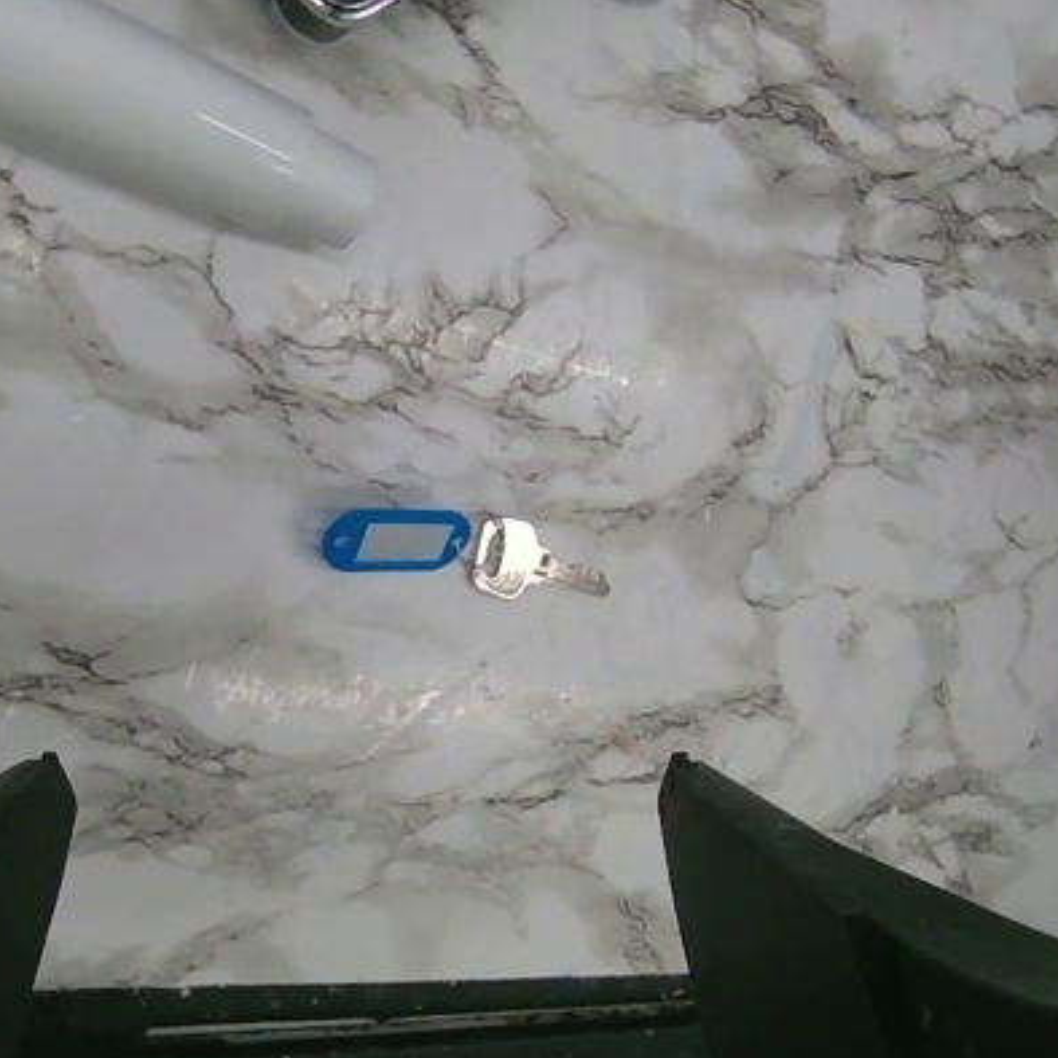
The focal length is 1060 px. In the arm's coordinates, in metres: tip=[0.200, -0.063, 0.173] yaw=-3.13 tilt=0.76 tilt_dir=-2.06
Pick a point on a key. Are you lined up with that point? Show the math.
Key: pixel (511, 559)
Going straight down, the gripper lands at: (146, 599)
Error right in the picture: about 0.115 m
Error up in the picture: about 0.005 m
Picture right, in the arm's axes = (cos(yaw), sin(yaw)) = (cos(-3.13), sin(-3.13)) = (-1.000, -0.012)
Picture up, in the arm's axes = (-sin(yaw), cos(yaw)) = (0.012, -1.000)
Move = error right * picture right + error up * picture up = 0.115 * (-1.000, -0.012) + 0.005 * (0.012, -1.000) = (-0.115, -0.006) m
Target = tip + move = (0.200, -0.063) + (-0.115, -0.006) = (0.085, -0.069) m
Length of the move = sqrt((-0.115)^2 + (-0.006)^2) = 0.115 m
Lined up (within 0.02 m)? 0.115 >= 0.02, so no
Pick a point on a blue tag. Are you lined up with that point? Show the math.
Blue tag: pixel (366, 538)
Going straight down, the gripper lands at: (146, 599)
Error right in the picture: about 0.062 m
Error up in the picture: about 0.015 m
Picture right, in the arm's axes = (cos(yaw), sin(yaw)) = (cos(-3.13), sin(-3.13)) = (-1.000, -0.012)
Picture up, in the arm's axes = (-sin(yaw), cos(yaw)) = (0.012, -1.000)
Move = error right * picture right + error up * picture up = 0.062 * (-1.000, -0.012) + 0.015 * (0.012, -1.000) = (-0.062, -0.016) m
Target = tip + move = (0.200, -0.063) + (-0.062, -0.016) = (0.138, -0.079) m
Length of the move = sqrt((-0.062)^2 + (-0.016)^2) = 0.064 m
Lined up (within 0.02 m)? 0.064 >= 0.02, so no
